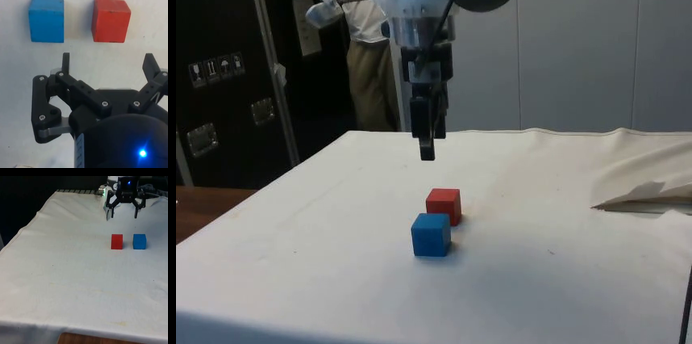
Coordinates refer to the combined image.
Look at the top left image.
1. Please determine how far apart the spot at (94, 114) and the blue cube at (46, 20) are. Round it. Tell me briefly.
approx 21 centimeters
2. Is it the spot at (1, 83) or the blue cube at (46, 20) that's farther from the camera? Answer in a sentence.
The spot at (1, 83) is further away.
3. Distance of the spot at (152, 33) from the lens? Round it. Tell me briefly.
Maybe 39 centimeters.
